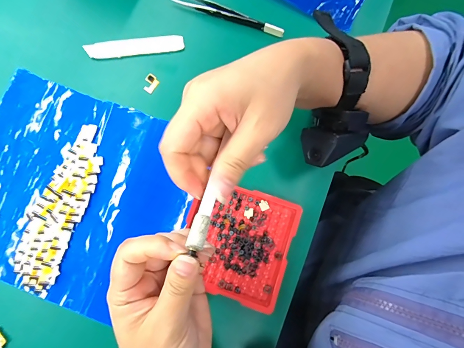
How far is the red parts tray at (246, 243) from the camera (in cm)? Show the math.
Endpoints: (263, 192), (231, 298)
Physical size ~ 10.4 cm
Size in pixels = sqrt((263 - 231)**2 + (298 - 192)**2) = 111 px
Focal length ~ 290 px
Distance from the camera = focal length * physical size / size in pixels = 290 * 10.4 / 111 = 27.2 cm
